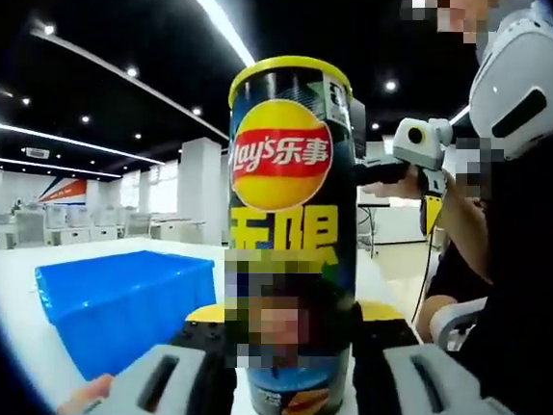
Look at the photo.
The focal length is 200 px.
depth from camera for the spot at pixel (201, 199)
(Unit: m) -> 4.18
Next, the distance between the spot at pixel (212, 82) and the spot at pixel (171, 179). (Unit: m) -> 3.30
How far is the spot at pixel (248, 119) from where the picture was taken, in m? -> 0.08
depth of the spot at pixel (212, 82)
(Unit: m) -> 2.62
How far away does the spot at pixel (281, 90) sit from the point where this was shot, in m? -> 0.07
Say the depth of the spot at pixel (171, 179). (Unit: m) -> 5.07
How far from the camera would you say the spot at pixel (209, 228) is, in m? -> 4.30
